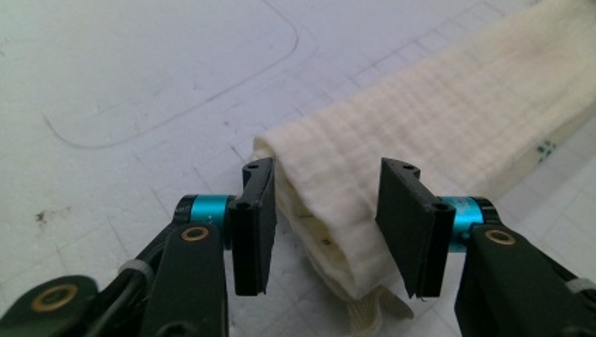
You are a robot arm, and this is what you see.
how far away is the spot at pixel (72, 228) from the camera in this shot Roughly 0.120 metres from the viewpoint.
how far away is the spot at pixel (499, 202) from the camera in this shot Roughly 0.139 metres from the viewpoint.
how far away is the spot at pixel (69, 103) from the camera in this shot Roughly 0.152 metres from the viewpoint.
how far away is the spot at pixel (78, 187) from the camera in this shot Roughly 0.129 metres from the viewpoint.
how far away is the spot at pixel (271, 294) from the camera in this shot Roughly 0.113 metres from the viewpoint.
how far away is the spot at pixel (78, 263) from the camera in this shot Roughly 0.114 metres from the viewpoint.
